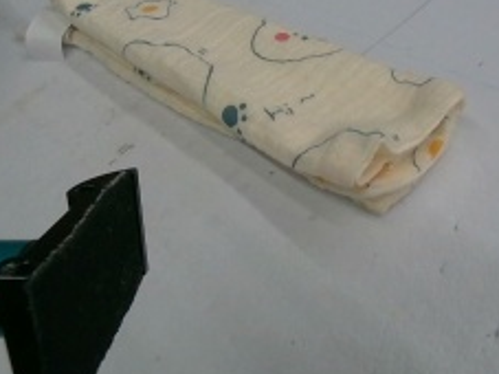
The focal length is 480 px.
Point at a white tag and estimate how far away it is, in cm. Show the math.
Pixel: (49, 25)
Edges: (41, 60), (52, 9)
Size in the image = √((52 − 41)² + (60 − 9)²) = 52 px
True size ≈ 3.6 cm
Depth = focal length × true size / size in the image = 480 × 3.6 / 52 = 33.2 cm
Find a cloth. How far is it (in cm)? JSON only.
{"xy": [344, 117], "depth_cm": 20.4}
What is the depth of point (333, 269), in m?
0.18
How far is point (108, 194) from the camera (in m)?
0.09
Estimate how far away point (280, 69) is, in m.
0.23
